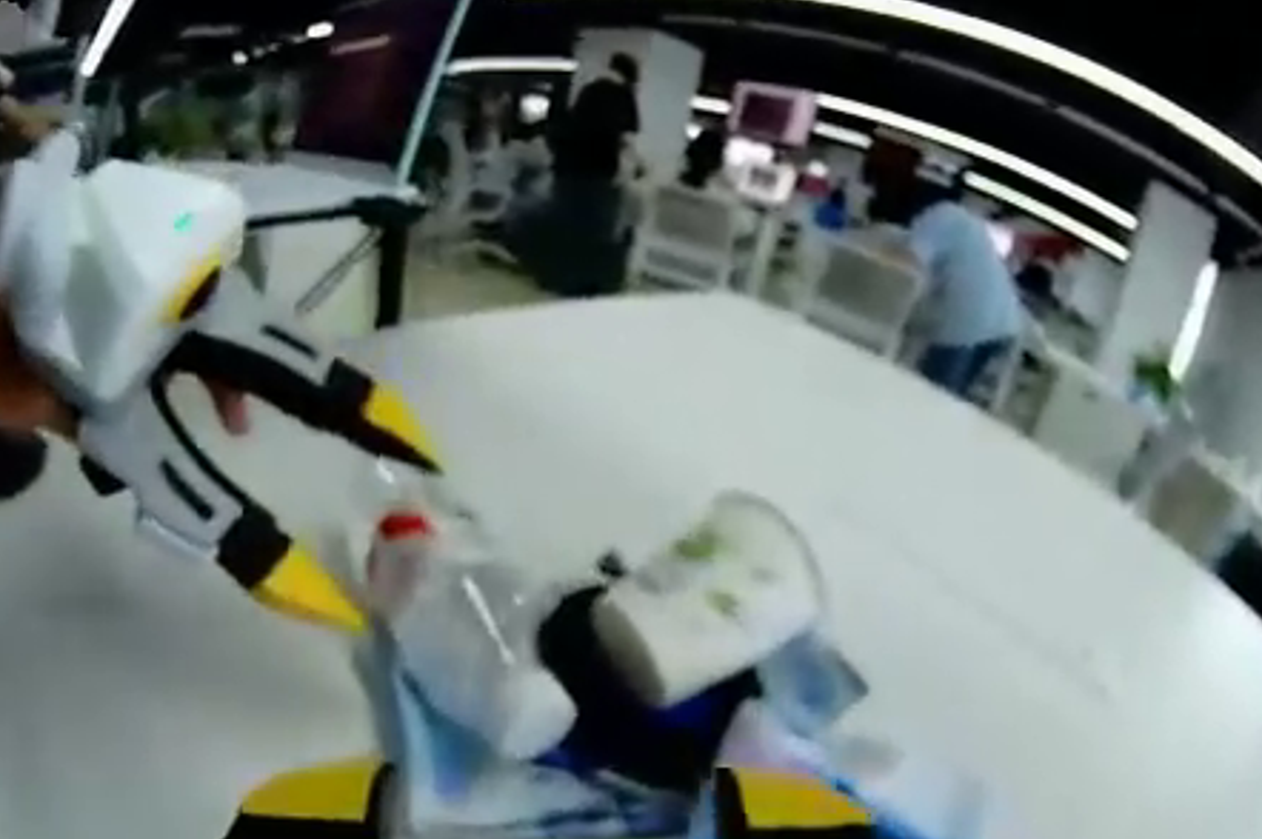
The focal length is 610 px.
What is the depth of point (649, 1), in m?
3.686
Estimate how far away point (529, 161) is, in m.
3.463
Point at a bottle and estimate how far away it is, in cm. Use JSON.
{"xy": [463, 614], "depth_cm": 22.3}
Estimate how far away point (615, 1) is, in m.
3.698
